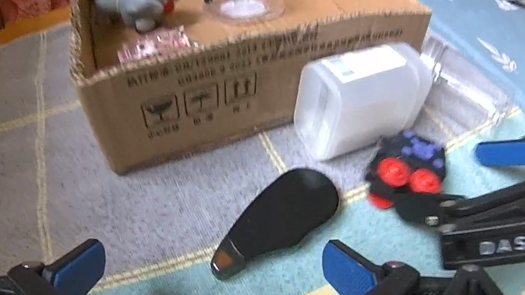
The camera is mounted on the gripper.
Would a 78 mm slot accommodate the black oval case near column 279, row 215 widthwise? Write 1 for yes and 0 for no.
1
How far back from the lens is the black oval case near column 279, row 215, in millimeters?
187 mm from the camera.
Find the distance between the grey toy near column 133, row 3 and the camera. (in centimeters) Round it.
About 26 cm from the camera.
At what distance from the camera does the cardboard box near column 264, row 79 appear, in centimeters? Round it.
Its depth is about 20 cm.
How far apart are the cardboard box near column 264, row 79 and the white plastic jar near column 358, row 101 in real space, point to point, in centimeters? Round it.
I get 6 cm.
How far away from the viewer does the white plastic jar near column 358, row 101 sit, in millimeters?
183 mm.
